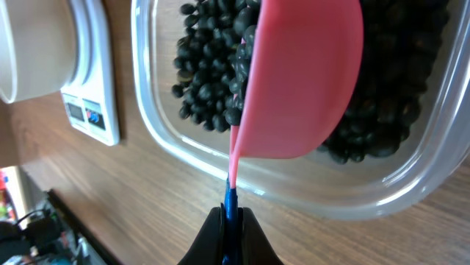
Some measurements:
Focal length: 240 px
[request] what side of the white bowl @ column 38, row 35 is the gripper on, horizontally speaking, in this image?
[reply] right
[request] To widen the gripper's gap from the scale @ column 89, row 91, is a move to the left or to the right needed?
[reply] right
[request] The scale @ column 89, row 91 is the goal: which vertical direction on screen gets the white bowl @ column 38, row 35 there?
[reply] down
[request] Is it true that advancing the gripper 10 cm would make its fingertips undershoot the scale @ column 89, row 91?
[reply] Yes.
